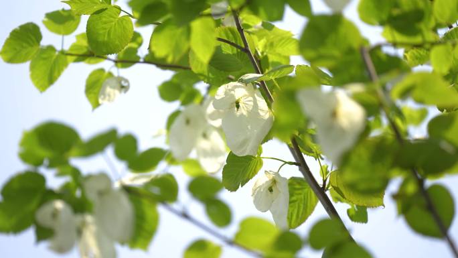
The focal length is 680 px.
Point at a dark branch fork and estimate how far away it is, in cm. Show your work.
Location: (292, 143)
Edge pixels: (232, 13), (349, 234)
Apparent size = sqrt((349 - 232)^2 + (234 - 13)^2) = 250 px
Real size ≈ 48.5 cm
Distance = focal length * real size / apparent size = 680 * 48.5 / 250 = 131.9 cm
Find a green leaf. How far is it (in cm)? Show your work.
Location: (327, 39)
Edge pixels: (300, 47), (359, 31)
Apparent size = sqrt((359 - 300)^2 + (47 - 31)^2) = 61 px
Real size ≈ 8.3 cm
Distance = focal length * real size / apparent size = 680 * 8.3 / 61 = 92.5 cm
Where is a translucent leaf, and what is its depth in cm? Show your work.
Location: (300, 202)
Edge pixels: (297, 226), (301, 178)
Apparent size = sqrt((301 - 297)^2 + (226 - 178)^2) = 48 px
Real size ≈ 10.1 cm
Distance = focal length * real size / apparent size = 680 * 10.1 / 48 = 143.1 cm
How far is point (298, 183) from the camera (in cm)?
141.3
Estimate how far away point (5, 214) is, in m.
0.936
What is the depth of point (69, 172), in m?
0.945
